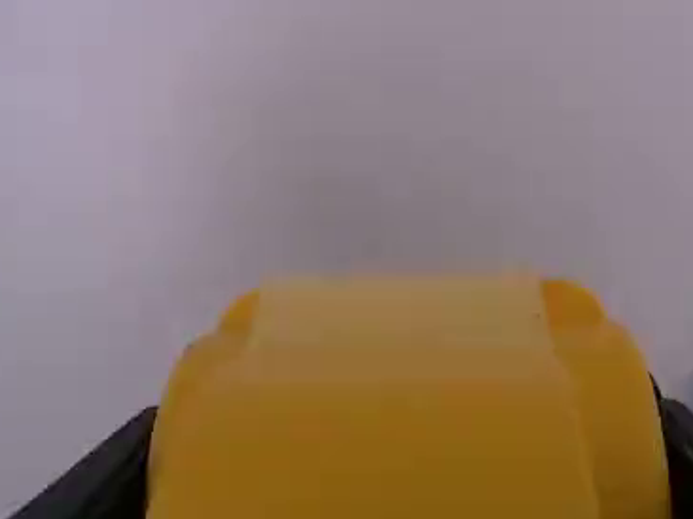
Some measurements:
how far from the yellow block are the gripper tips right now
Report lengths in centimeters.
3.0cm.
